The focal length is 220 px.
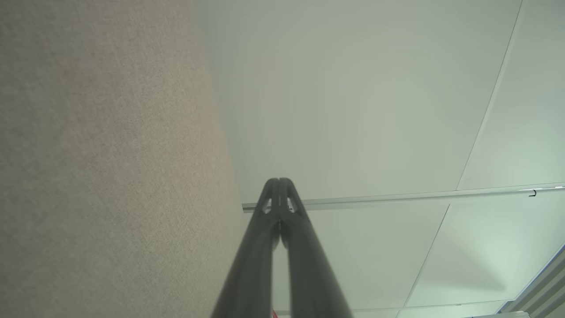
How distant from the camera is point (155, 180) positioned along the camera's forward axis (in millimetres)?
218

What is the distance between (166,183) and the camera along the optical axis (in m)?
0.235

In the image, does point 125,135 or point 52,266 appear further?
point 125,135

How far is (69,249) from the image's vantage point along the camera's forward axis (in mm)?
135

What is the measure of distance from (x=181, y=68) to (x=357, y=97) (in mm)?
424

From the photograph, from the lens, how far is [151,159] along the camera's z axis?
0.213 meters

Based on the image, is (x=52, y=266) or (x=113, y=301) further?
(x=113, y=301)

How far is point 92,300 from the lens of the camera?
5.85 inches

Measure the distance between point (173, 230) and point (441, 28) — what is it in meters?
0.654

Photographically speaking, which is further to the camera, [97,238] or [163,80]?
[163,80]

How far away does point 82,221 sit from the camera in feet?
0.472

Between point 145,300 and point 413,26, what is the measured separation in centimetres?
66.9

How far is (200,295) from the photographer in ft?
0.965

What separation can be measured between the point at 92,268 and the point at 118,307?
0.151 feet

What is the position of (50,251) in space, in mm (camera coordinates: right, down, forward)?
(-143, 51, 123)

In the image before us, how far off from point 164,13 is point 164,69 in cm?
7.4

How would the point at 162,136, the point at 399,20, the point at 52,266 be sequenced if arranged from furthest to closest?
1. the point at 399,20
2. the point at 162,136
3. the point at 52,266

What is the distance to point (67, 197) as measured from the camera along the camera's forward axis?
134 millimetres

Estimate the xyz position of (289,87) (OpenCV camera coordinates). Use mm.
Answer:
(16, -210, 562)

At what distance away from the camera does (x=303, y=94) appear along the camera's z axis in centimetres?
56.7

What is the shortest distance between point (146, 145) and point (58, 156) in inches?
3.17

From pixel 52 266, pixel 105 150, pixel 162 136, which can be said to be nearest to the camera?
pixel 52 266

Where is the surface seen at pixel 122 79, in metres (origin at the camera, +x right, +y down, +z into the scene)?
(-0.139, -0.077, 0.182)
